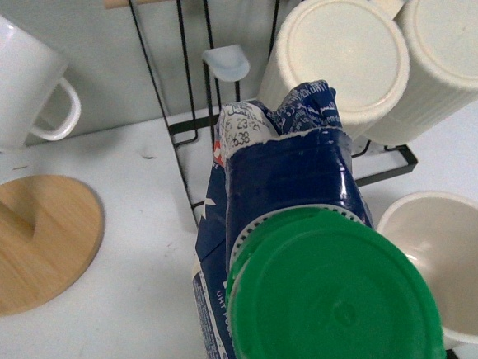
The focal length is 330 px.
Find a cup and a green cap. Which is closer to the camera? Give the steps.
Cup: at (31, 68), depth ~ 18.3 cm
Green cap: at (334, 315), depth ~ 5.9 cm
Compare the depths: 5.9 < 18.3
Answer: green cap
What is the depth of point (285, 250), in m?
0.06
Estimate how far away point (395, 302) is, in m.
0.06
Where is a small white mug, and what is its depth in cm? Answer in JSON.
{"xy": [464, 251], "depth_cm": 23.1}
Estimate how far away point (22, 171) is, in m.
0.32
